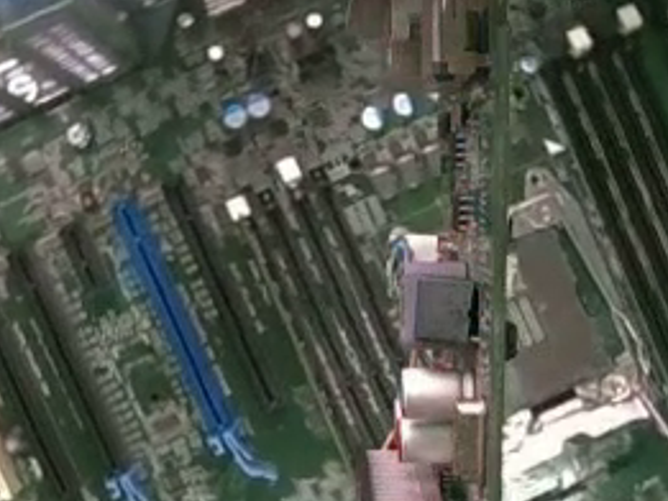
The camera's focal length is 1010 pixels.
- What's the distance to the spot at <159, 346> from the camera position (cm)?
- 37.1 centimeters
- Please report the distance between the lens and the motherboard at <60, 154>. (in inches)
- 14.6 inches
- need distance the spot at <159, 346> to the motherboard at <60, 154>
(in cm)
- 7.9 centimeters
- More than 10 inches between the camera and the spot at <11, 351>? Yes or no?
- Yes
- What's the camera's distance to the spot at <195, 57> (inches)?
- 14.6 inches
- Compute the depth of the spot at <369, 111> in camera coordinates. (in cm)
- 36.3 centimeters
